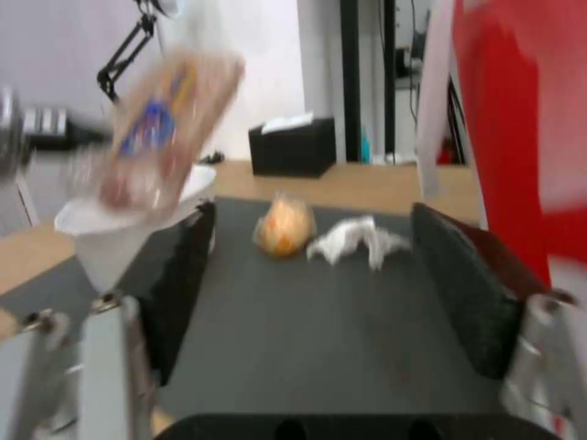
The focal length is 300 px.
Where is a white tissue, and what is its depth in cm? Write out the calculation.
Location: (278, 124)
Edges: (262, 127), (313, 117)
Size in the image = √((313 − 262)² + (127 − 117)²) = 52 px
True size ≈ 13.4 cm
Distance from the camera = focal length × true size / size in the image = 300 × 13.4 / 52 = 77.3 cm
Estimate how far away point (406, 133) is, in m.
1.868
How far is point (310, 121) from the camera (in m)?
0.746
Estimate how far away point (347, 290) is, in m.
0.372
